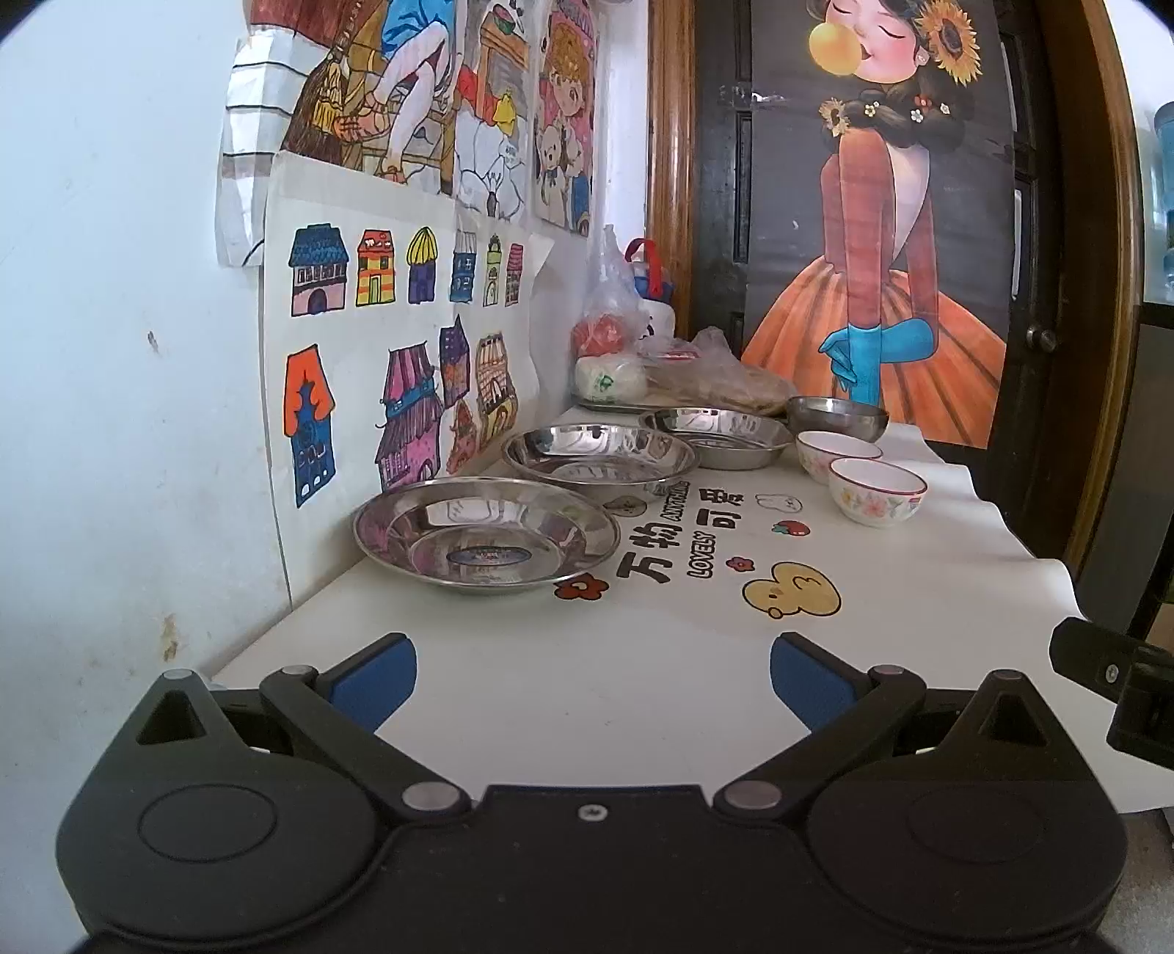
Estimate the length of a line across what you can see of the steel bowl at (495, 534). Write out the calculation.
Actual size ≈ 15.5 cm
Edges: (353, 527), (619, 540)
Size in the image = √((619 − 353)² + (540 − 527)²) = 266 px
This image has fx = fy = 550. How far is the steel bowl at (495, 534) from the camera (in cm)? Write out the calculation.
Distance from the camera = focal length × actual size ÷ size in the image = 550 × 15.5 ÷ 266 = 32.0 cm
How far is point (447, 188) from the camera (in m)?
0.346
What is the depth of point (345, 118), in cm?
22.3
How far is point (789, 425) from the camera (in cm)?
60.0
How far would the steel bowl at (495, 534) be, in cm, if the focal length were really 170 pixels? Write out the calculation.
Distance from the camera = focal length × actual size ÷ size in the image = 170 × 15.5 ÷ 266 = 9.9 cm
